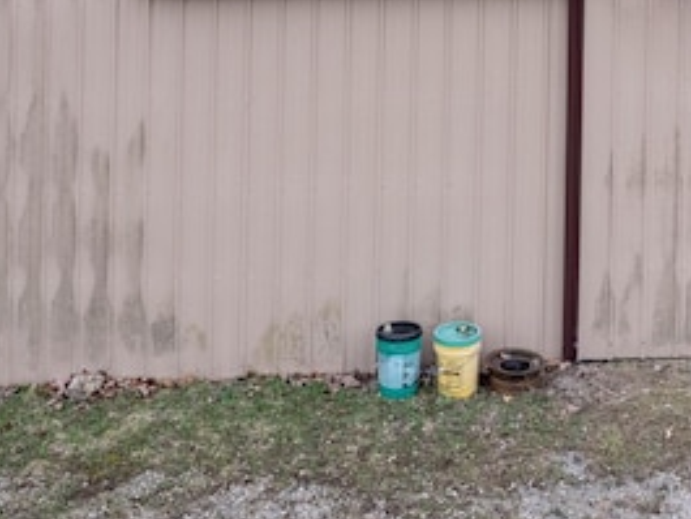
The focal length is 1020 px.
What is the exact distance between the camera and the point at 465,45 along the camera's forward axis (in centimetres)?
501

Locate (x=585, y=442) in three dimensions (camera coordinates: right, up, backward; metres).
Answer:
(1.03, -0.78, -4.27)

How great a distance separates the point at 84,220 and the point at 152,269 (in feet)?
1.34

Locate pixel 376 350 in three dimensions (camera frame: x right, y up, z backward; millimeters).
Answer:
(163, -449, -5024)

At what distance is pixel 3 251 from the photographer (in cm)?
523

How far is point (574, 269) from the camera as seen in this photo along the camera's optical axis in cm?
504

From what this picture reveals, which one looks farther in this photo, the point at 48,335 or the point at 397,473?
the point at 48,335

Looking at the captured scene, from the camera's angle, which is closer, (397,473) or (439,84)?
(397,473)

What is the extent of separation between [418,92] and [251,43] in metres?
0.86

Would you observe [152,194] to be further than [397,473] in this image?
Yes

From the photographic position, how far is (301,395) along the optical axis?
16.3 feet

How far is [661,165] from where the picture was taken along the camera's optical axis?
4.98 metres

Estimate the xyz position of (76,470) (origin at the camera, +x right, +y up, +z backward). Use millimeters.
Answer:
(-1095, -873, -4371)

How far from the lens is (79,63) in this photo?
5.12 metres

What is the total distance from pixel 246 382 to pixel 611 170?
2.11 meters

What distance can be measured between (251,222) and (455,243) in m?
1.02

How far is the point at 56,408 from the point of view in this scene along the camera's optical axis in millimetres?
5018

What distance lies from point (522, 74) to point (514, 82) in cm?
6

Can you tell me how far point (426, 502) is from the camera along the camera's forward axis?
3.86 metres

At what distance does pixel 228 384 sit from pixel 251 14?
6.01 feet

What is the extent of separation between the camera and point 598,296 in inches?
199
